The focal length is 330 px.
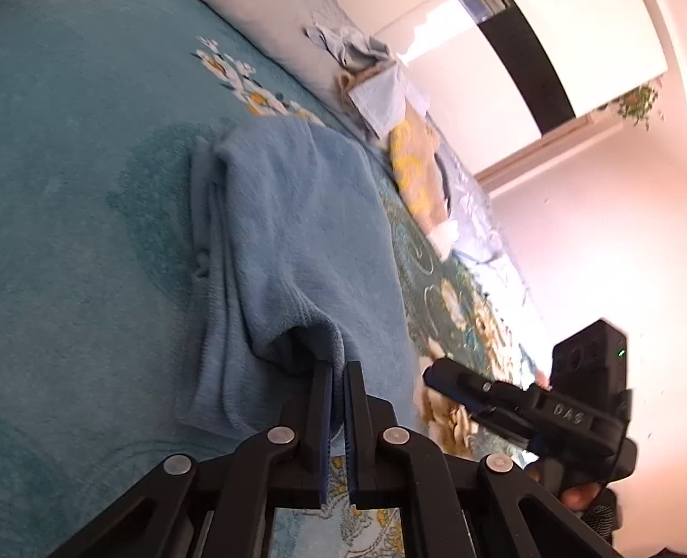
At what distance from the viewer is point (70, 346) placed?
0.330 feet

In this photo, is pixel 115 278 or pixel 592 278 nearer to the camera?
pixel 115 278

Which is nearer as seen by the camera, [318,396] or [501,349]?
[318,396]

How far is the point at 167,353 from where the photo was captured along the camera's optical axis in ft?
0.449

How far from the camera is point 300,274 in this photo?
0.544 feet

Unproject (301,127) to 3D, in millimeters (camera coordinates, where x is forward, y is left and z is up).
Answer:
(206, 27, 101)

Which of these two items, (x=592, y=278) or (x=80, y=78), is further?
(x=592, y=278)

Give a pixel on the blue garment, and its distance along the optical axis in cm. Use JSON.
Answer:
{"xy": [295, 226], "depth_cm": 17.6}

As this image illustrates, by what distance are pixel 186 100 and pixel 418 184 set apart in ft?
1.289

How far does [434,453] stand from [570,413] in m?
0.142

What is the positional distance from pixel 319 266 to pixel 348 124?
37.1 cm

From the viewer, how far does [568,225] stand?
2511 mm

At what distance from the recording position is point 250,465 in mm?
66

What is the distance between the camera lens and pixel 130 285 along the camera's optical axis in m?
0.136

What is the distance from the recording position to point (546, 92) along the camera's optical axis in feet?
4.737

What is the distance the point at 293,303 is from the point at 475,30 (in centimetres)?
188.3

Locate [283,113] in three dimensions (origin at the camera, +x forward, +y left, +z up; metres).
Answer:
(0.352, 0.069, 0.194)

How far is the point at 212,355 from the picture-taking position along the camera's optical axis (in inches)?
4.88
